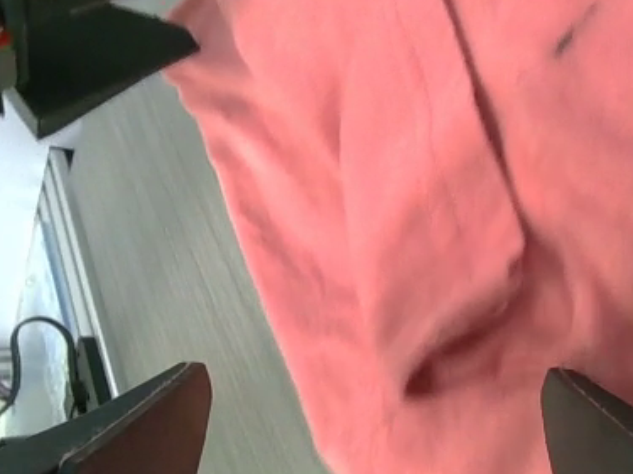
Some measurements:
(1) which one is more distant pixel (581, 319) or pixel (505, 71)
Reply in plain English.
Solution: Of the two, pixel (581, 319) and pixel (505, 71), the farther is pixel (505, 71).
(2) which one is more distant pixel (591, 363) or pixel (46, 341)
Reply in plain English.
Solution: Of the two, pixel (591, 363) and pixel (46, 341), the farther is pixel (46, 341).
(3) which one is more distant pixel (319, 405) or pixel (4, 321)
Reply in plain English.
Solution: Of the two, pixel (319, 405) and pixel (4, 321), the farther is pixel (4, 321).
(4) Depth estimate for pixel (552, 86), please. Round it. Reply in plain English.
Solution: Measured from the camera, pixel (552, 86) is 16cm away.
(5) What's the straight distance from pixel (505, 71) over to pixel (319, 405)? Round it. Reply in plain English.
Solution: Measured point to point, pixel (505, 71) and pixel (319, 405) are 12cm apart.
